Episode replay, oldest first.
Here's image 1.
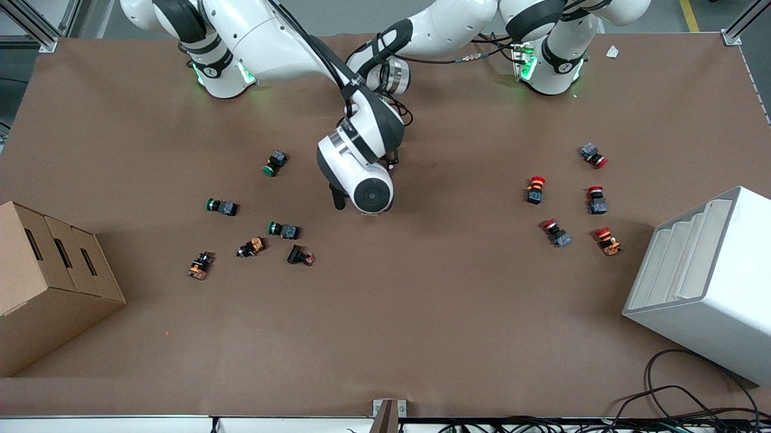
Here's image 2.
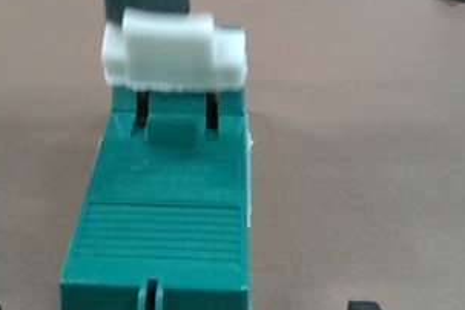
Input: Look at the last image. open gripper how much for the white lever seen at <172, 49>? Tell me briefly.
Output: Around 1 inch across.
